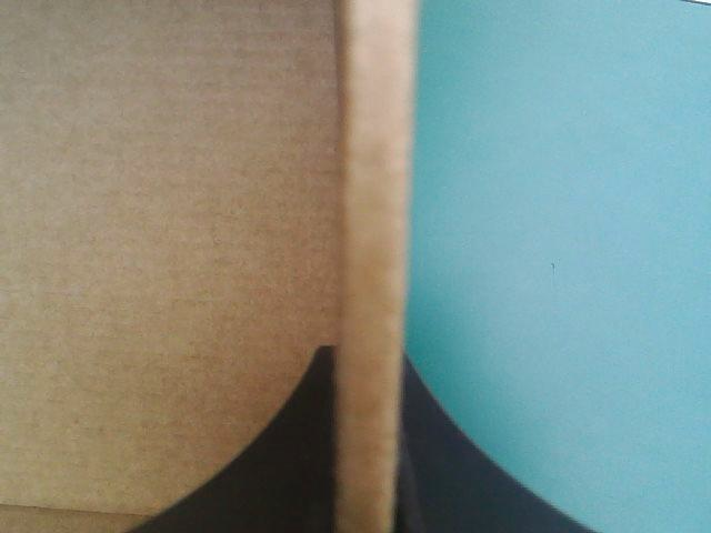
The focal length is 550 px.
What is the depth value of the surface at [560, 63], in cm? No need to be exact. Tell me briefly. 39 centimeters.
I want the one farther from the camera, the surface at [482, 324] or the surface at [102, 470]. Tell me briefly. The surface at [482, 324] is further.
farther from camera: the surface at [233, 333] or the surface at [518, 288]? Tell me briefly. The surface at [518, 288], by depth.
